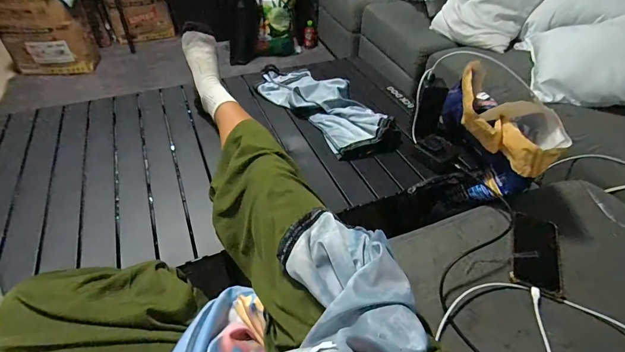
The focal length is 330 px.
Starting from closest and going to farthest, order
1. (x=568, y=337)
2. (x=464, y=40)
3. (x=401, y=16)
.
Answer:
(x=568, y=337)
(x=464, y=40)
(x=401, y=16)

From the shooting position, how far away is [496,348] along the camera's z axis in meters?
0.495

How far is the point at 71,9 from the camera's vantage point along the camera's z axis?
1.661 meters

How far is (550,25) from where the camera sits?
123.2cm

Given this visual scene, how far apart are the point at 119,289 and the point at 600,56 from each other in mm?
1240

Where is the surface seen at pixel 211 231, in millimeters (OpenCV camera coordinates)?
(-178, 98, 589)

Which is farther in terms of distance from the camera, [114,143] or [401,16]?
[401,16]

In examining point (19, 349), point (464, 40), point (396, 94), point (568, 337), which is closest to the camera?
point (19, 349)

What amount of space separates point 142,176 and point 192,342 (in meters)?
0.404

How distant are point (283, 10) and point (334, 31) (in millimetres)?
321

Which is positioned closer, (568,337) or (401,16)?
(568,337)

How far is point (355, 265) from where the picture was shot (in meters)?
0.418

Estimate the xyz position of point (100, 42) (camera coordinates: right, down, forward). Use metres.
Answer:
(-1.341, -0.842, 2.097)

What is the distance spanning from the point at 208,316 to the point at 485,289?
0.441m

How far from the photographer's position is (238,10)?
1.872 meters

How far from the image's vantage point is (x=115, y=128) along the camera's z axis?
0.798 meters

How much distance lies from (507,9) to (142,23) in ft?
6.454

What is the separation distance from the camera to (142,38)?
2.094 metres

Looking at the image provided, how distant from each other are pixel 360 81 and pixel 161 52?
5.288 ft

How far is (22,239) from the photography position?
56.2 cm

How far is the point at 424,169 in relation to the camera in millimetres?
701

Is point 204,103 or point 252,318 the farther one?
point 204,103

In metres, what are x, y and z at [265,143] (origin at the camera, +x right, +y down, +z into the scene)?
(-0.086, -0.061, 0.611)
